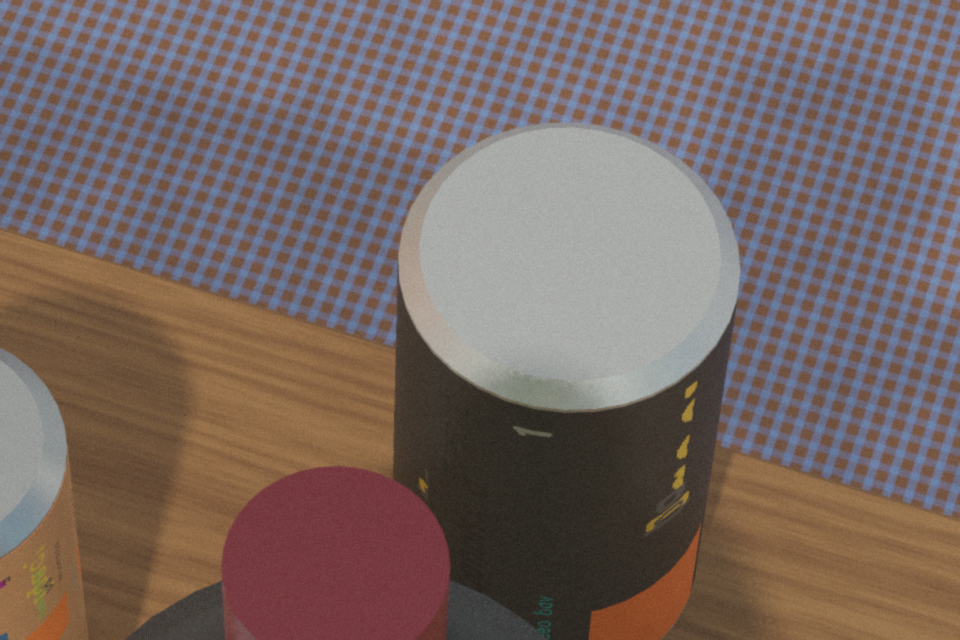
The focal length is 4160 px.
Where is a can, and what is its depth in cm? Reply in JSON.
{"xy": [566, 373], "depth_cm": 78.4}
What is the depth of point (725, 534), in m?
0.906
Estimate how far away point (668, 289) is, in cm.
79.4
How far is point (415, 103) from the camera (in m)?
2.012
